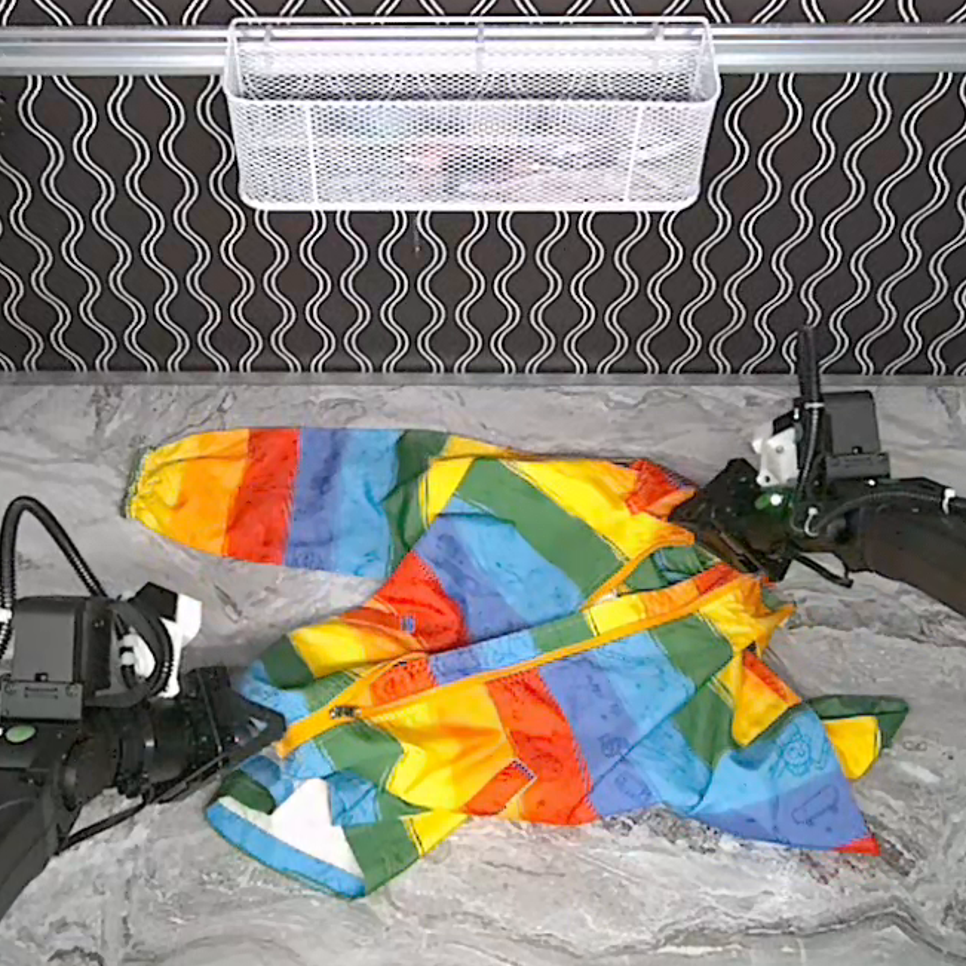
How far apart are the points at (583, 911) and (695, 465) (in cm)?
48.0
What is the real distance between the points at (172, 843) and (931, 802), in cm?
62.6
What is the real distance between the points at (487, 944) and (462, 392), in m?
0.589
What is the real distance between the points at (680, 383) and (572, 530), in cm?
28.6
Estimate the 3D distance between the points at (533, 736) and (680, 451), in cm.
38.1
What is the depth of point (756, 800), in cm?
88.1
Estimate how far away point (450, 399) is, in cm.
120.9
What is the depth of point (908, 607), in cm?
104.3
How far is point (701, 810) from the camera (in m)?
0.892
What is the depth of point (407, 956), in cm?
84.4
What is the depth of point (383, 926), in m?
0.857
